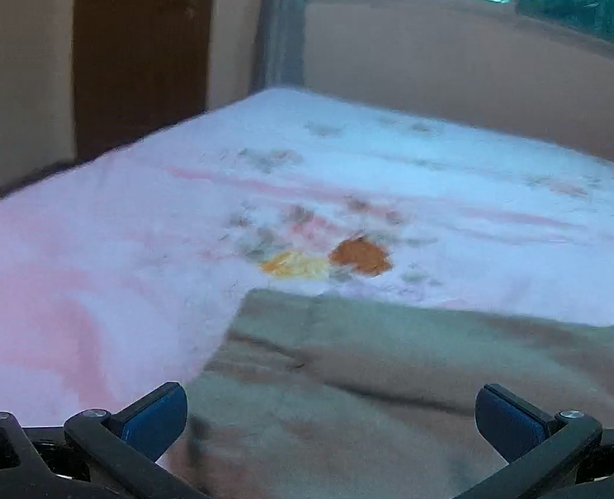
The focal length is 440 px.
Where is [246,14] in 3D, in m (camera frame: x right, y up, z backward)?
(-0.261, 0.979, -1.643)

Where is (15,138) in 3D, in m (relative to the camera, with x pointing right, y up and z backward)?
(-1.458, 0.576, -1.804)

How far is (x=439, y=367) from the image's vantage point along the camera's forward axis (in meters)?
0.228

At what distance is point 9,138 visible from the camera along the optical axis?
5.821 feet

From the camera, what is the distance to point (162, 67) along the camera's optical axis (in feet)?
5.995

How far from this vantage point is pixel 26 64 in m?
1.748

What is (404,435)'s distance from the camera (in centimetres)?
19.6

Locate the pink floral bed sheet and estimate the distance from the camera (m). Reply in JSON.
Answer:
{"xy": [96, 252], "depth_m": 0.358}

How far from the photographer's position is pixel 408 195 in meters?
0.554

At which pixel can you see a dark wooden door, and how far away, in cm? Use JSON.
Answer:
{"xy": [139, 10], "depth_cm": 174.0}

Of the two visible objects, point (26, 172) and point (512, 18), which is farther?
point (26, 172)

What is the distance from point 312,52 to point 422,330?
1.648 metres

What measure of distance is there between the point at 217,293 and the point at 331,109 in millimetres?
885

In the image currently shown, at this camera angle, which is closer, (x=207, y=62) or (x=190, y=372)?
(x=190, y=372)

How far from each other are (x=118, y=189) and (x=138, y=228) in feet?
0.377

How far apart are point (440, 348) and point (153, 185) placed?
397mm

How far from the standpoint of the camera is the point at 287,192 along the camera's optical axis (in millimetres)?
531

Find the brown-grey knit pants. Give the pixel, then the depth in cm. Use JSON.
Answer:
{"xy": [392, 380], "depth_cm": 21.8}

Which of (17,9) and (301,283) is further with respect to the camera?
(17,9)

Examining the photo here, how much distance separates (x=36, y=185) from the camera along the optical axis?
473mm
